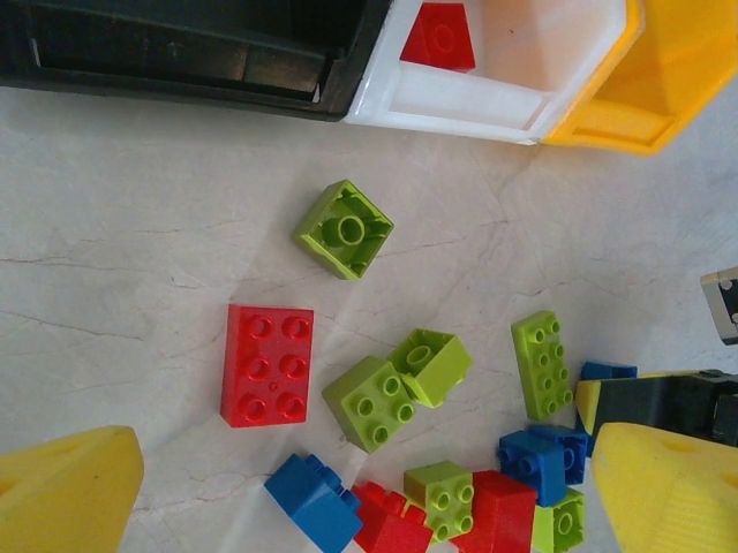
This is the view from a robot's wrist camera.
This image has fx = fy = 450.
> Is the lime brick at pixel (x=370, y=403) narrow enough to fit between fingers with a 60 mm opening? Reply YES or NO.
YES.
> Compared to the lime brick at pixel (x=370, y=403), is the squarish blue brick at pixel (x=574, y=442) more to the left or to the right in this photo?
right
